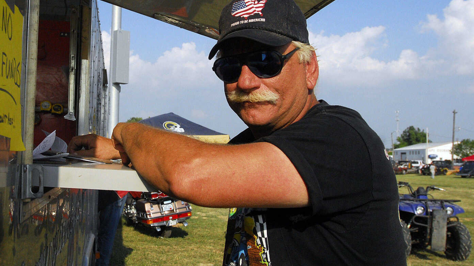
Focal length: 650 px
- camera-to-dark sunglasses distance (metres): 1.6
- estimated depth of the black baseball cap at (262,20) (metres): 1.6
- camera proximity the metal latch on trailer at (31,180) vs the surface at (287,109): metal latch on trailer at (31,180)
- closer to camera (the surface at (309,78) vs the man wearing black cap at (285,185)): man wearing black cap at (285,185)
- dist the black baseball cap at (262,20) to the dark sunglasses at (253,62) (metres): 0.1
- Euclidean the man wearing black cap at (285,185)–the surface at (187,162) (metres): 0.2
